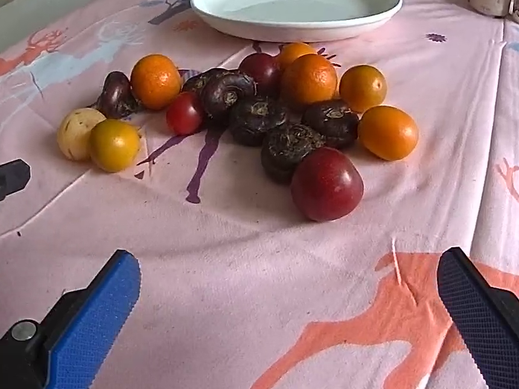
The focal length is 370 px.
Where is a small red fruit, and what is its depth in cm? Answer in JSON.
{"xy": [326, 182], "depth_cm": 19.1}
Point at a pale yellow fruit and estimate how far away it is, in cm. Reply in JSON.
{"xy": [78, 125], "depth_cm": 24.1}
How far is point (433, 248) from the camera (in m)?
0.187
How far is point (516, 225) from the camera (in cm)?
19.4
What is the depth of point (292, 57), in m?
0.305
